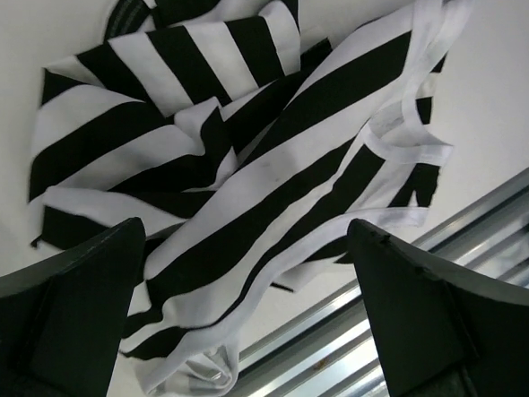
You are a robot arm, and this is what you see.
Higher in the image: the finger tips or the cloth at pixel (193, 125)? the cloth at pixel (193, 125)
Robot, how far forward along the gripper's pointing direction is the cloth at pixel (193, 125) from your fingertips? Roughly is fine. 60 millimeters
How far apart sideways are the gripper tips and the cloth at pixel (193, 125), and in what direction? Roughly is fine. left: 30 millimeters
